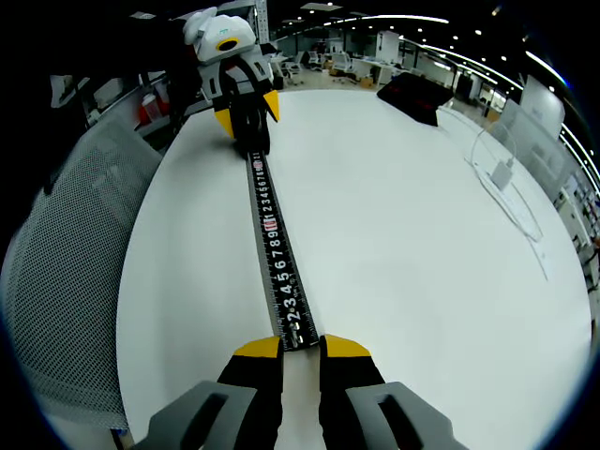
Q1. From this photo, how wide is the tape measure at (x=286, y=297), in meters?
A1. 0.027 m

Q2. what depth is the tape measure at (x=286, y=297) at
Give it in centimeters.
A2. 13.3 cm

